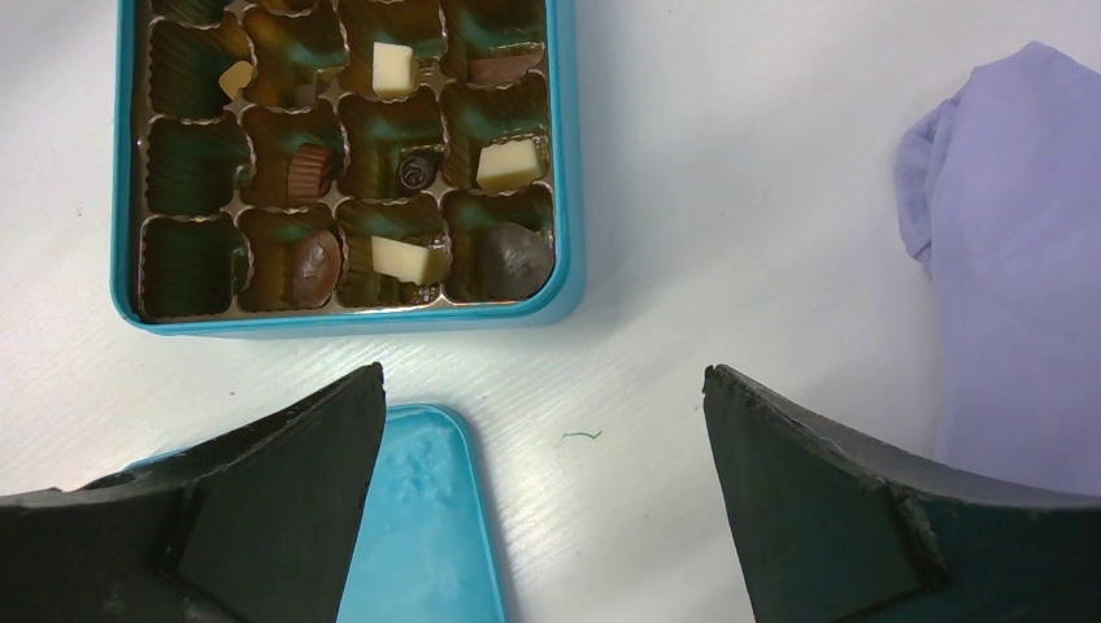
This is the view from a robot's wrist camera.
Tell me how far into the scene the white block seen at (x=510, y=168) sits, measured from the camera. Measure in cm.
Estimated at 22.6 centimeters.
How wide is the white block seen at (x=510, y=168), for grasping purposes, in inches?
About 1.0 inches.
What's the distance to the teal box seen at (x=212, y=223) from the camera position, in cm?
Roughly 23.6 centimeters from the viewpoint.
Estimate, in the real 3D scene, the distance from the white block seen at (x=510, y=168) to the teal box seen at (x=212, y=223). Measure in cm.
Roughly 12.9 centimeters.
